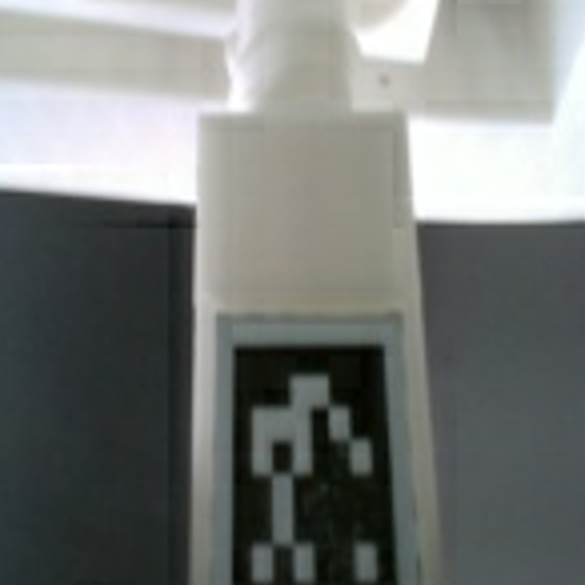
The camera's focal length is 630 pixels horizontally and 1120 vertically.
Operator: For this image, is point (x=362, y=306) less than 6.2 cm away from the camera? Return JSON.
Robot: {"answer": false}
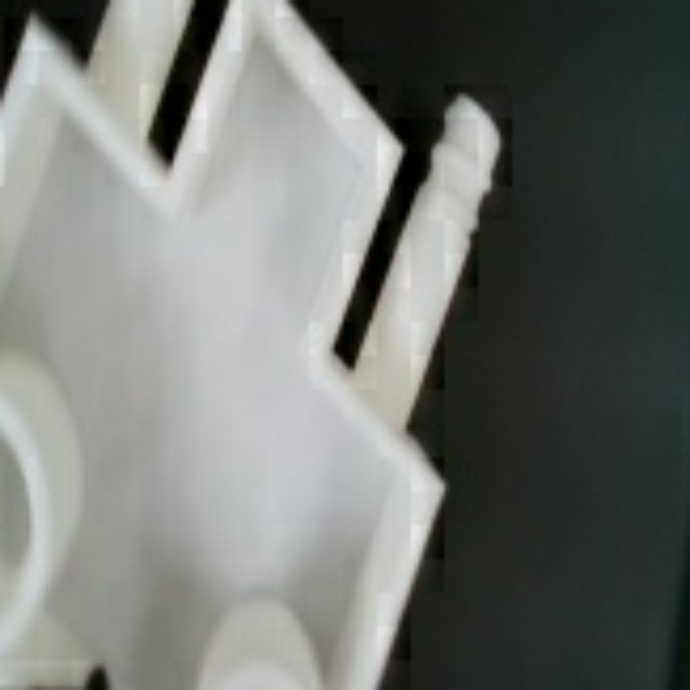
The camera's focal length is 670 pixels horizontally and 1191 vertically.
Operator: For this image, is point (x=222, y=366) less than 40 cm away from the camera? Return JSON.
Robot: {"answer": true}
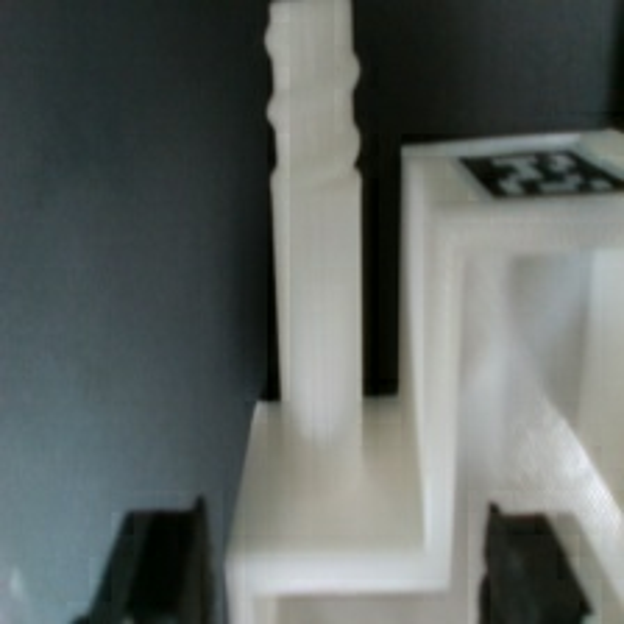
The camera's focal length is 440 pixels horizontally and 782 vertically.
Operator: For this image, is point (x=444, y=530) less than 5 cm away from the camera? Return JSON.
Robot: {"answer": false}
